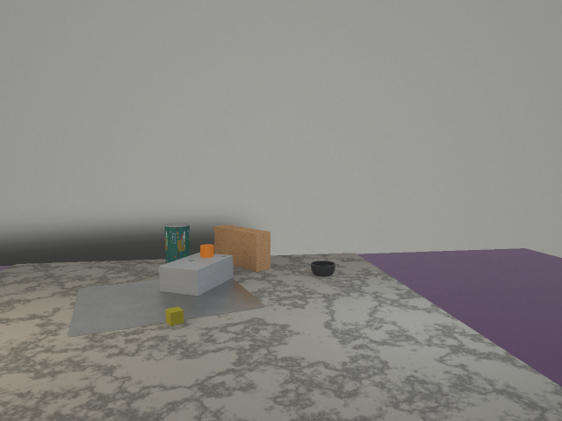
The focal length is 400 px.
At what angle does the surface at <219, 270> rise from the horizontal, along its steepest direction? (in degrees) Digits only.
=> 90
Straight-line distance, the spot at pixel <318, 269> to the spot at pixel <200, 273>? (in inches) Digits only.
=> 11.7
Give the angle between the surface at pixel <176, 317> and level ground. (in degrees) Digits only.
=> 89
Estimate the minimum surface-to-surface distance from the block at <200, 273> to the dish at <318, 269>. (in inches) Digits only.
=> 7.7
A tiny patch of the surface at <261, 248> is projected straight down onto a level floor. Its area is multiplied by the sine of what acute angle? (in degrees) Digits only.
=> 0
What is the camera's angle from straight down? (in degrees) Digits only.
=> 84
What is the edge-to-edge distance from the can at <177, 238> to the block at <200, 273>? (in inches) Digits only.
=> 2.6
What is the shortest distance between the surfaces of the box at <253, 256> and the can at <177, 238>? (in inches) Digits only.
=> 3.6
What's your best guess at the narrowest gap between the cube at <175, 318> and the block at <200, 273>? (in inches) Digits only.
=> 5.2
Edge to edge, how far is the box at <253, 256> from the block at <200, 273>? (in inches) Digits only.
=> 3.0
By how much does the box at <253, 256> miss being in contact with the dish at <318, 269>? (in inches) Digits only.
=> 4.5
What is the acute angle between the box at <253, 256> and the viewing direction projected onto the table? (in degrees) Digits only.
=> 42
